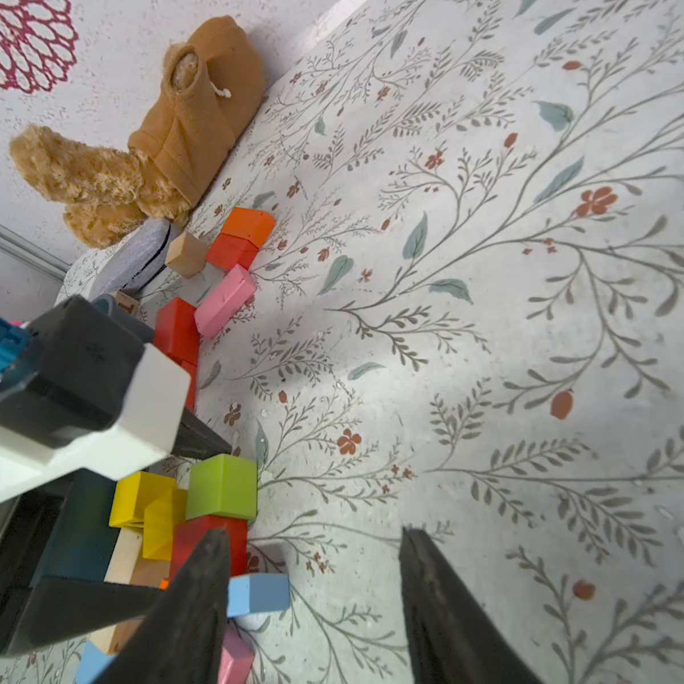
Operator: Along the tool's up/down axis, how far is the blue block from the gripper's pointing line? (Unit: centimetres)
Robot: The TCP, moving up or down in the tool frame to center on the blue block, needs to go 10.1 cm down.
Operator: fingertips to the blue block, forward component along the tool axis only? (Unit: centimetres)
Robot: Along the tool axis, the blue block sits beyond the tool tip by 5.1 cm.
Operator: Do we move right or left to line up with the blue block?
Robot: The lateral correction needed for the blue block is to the left.
